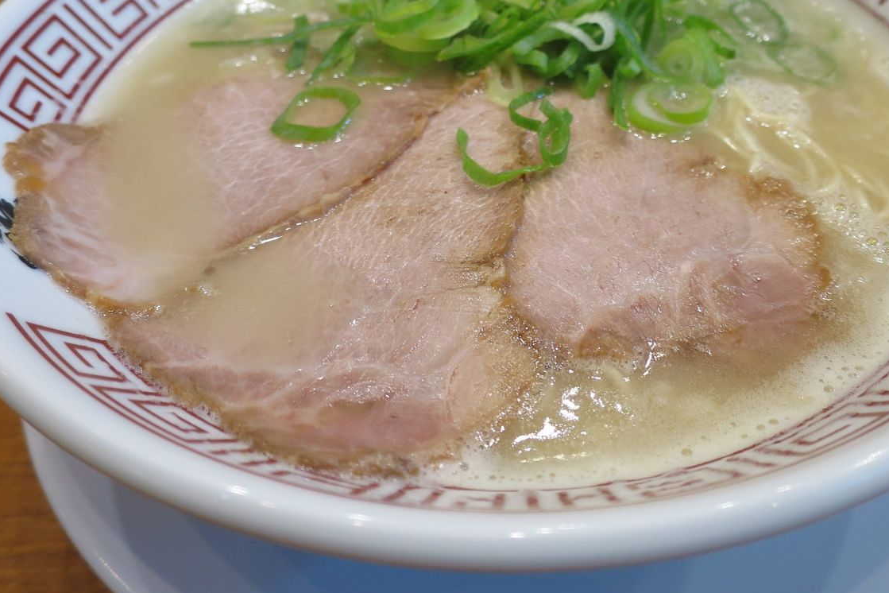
(1) depth from camera for the chashu pork slice located at (190, 182)
Measure in cm.
Solution: around 19.6 centimetres
